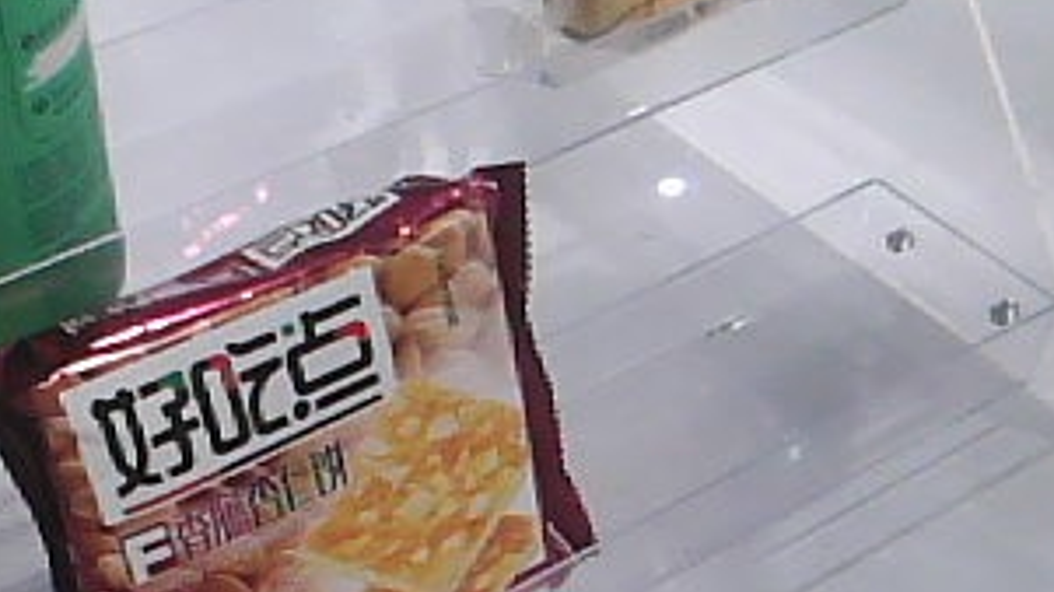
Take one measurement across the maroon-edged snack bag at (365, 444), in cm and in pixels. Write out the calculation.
Physical size ≈ 13.6 cm
Edge pixels: (51, 562), (543, 378)
Size in pixels = √((543 − 51)² + (562 − 378)²) = 525 px
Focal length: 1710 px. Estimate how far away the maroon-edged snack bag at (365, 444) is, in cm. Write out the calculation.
Depth = focal length × physical size / size in pixels = 1710 × 13.6 / 525 = 44.3 cm
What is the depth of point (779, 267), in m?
0.585
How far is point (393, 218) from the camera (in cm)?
40.8
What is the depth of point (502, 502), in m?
0.446
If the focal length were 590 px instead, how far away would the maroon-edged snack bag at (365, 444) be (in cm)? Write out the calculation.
Depth = focal length × physical size / size in pixels = 590 × 13.6 / 525 = 15.3 cm
